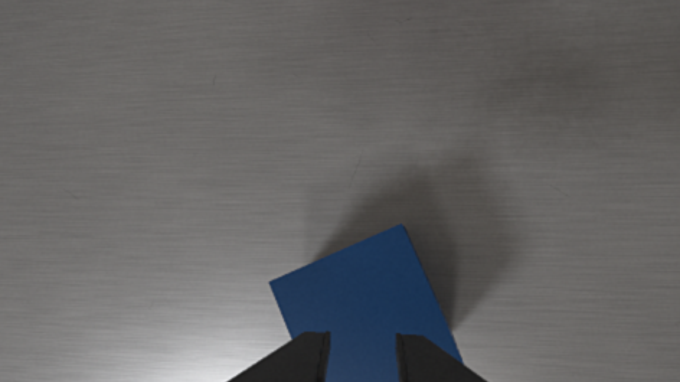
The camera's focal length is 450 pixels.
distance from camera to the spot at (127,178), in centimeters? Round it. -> about 21 centimeters
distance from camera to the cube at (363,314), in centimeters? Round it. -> about 14 centimeters
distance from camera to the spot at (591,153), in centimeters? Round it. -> about 18 centimeters
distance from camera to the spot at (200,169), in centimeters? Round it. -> about 21 centimeters
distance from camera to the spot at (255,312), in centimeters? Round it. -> about 20 centimeters
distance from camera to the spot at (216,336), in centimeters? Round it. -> about 20 centimeters
